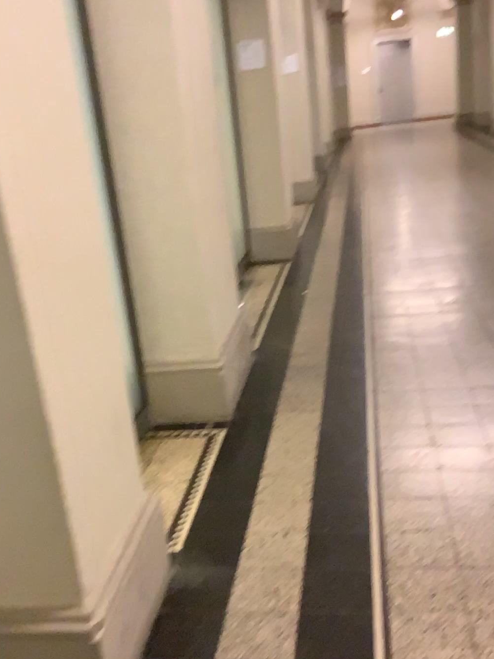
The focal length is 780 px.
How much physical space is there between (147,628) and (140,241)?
5.42 feet

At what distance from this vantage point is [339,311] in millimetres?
4991

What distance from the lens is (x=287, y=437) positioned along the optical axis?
10.8 ft

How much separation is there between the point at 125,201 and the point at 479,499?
1.79 m

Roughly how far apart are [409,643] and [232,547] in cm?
70

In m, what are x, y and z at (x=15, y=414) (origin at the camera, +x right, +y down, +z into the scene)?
(-0.48, 0.18, 1.61)

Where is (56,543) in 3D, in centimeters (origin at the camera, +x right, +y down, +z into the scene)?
(-42, 47, 170)

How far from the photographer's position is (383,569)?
7.54 ft

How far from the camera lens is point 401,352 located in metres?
4.15

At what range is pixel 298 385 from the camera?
387 centimetres

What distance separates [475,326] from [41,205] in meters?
3.23

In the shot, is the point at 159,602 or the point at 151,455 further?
the point at 151,455

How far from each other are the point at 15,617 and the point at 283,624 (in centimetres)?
73

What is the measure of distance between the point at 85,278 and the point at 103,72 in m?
1.40

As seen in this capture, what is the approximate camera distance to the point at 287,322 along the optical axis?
4.89 m

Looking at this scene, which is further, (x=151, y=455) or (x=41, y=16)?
(x=151, y=455)

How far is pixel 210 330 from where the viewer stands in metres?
3.65

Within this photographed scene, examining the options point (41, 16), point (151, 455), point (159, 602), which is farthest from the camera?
point (151, 455)

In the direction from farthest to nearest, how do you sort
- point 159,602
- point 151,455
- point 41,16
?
point 151,455 > point 159,602 > point 41,16

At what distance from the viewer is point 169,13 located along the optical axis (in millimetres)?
3204

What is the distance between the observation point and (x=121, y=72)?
3104mm

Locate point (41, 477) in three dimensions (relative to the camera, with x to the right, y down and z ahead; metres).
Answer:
(-0.44, 0.32, 1.66)
